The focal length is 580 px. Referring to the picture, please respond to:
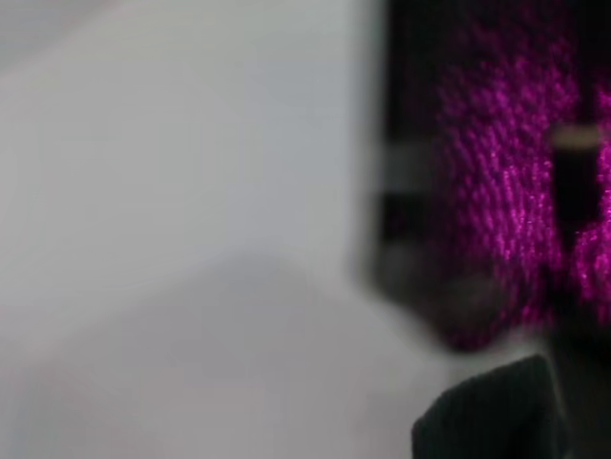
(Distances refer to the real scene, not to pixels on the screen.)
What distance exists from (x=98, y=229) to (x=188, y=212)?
1.39 inches

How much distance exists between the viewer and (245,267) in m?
0.224

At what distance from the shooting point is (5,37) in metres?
0.263

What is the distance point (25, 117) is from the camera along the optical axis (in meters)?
0.248

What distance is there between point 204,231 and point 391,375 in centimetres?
9.1

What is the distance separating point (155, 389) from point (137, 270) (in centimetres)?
4.6

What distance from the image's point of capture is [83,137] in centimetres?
24.4

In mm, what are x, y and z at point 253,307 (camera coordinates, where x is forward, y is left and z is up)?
(219, 22, -29)

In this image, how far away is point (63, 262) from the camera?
0.224 meters

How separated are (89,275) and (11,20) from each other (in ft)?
0.436

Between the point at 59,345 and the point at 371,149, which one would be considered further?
the point at 371,149

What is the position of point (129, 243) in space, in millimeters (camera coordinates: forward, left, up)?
(227, 71, -5)

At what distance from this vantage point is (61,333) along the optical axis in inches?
8.43

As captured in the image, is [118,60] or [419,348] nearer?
[419,348]

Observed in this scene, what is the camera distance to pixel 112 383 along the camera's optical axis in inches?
8.18

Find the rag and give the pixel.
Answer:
(487,421)

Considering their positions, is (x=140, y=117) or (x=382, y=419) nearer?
(x=382, y=419)

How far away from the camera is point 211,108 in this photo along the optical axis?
9.86 inches
